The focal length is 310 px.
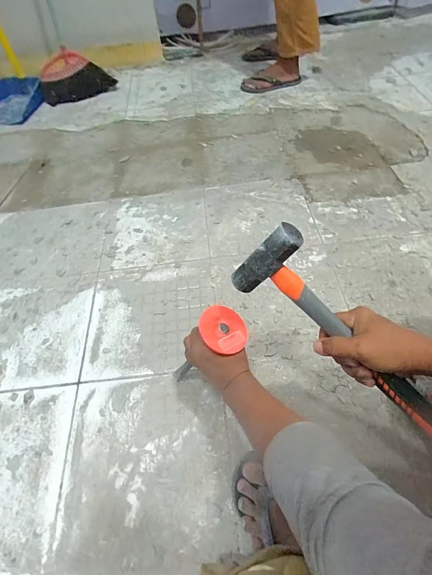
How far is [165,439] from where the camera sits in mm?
569

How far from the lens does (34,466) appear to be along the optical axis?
1.846ft

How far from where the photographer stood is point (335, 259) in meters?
0.778

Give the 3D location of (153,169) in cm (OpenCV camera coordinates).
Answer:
(-21.8, -41.3, 107.3)

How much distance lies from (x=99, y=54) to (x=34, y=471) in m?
1.791

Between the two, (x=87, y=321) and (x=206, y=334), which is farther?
(x=87, y=321)

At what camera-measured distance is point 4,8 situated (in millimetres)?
1171

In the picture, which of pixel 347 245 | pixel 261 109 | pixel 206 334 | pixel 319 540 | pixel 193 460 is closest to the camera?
pixel 319 540

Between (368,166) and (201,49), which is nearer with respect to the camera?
(368,166)

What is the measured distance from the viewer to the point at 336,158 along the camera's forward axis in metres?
1.054

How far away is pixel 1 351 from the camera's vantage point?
70.2cm

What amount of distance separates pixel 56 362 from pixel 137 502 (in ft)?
1.094

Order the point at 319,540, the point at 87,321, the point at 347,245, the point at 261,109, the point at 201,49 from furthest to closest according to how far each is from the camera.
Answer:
1. the point at 201,49
2. the point at 261,109
3. the point at 347,245
4. the point at 87,321
5. the point at 319,540

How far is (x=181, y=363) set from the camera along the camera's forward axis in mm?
646

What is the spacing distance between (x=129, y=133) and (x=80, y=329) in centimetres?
86.8

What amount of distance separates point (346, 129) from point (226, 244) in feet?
2.387

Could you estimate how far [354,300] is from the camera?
0.716 metres

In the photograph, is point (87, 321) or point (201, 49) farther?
point (201, 49)

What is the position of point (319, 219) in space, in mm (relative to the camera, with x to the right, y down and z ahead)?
(295, -192, 873)

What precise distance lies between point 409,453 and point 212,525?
0.352 metres

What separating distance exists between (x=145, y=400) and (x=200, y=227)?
1.627 feet

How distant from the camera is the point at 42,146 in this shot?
120.3 cm

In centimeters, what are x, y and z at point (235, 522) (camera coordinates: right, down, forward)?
(3.2, 37.4, 48.7)
